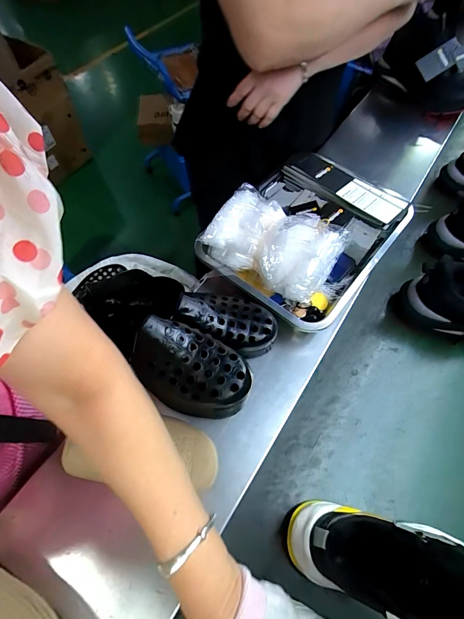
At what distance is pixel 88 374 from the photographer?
240 millimetres

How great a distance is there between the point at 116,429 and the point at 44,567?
0.280 metres

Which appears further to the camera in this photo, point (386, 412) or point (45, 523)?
point (386, 412)

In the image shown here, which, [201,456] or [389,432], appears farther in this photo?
[389,432]

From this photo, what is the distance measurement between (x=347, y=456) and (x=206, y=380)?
9.65 inches

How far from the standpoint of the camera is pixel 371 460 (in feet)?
1.509

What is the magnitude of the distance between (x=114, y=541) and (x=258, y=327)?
322mm

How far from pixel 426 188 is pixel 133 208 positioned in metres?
1.407

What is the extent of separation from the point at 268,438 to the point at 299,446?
0.166ft

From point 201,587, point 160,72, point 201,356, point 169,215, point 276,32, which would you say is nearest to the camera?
point 201,587

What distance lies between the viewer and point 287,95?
519 mm

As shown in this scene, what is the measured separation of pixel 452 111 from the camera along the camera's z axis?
807 millimetres

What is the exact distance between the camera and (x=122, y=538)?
1.325 feet

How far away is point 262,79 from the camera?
19.75 inches

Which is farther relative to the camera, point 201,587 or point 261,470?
point 261,470

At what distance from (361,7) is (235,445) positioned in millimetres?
611

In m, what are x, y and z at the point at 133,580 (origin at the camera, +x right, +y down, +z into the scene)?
(-0.114, 0.314, 0.377)

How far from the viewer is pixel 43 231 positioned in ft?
0.539

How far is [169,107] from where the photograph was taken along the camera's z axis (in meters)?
1.332

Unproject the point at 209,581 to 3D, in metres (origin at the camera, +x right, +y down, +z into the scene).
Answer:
(-0.018, 0.216, 0.258)

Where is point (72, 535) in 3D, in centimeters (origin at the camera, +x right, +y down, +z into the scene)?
(-19.7, 27.9, 40.2)

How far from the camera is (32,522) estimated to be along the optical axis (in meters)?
0.406

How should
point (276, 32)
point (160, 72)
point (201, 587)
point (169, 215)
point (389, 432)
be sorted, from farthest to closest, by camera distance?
point (169, 215), point (160, 72), point (389, 432), point (276, 32), point (201, 587)
